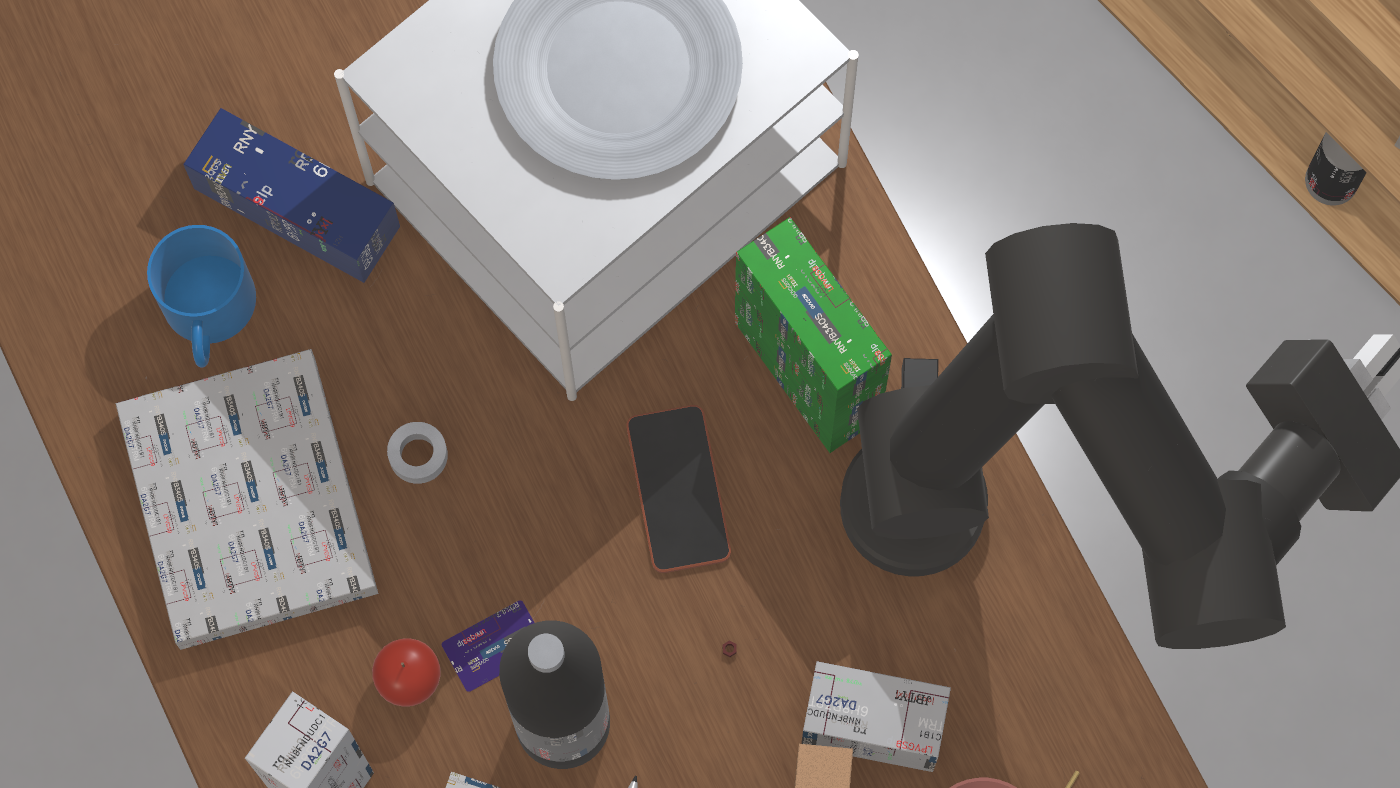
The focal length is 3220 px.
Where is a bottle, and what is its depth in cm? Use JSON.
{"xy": [555, 693], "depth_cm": 272.1}
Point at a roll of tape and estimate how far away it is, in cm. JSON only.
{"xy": [414, 434], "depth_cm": 304.5}
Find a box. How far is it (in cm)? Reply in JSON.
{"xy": [292, 195], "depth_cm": 305.9}
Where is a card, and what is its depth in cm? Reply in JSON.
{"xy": [485, 645], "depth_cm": 300.2}
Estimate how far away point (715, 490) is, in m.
3.037
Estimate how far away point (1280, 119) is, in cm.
386.0
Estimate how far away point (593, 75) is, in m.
2.868
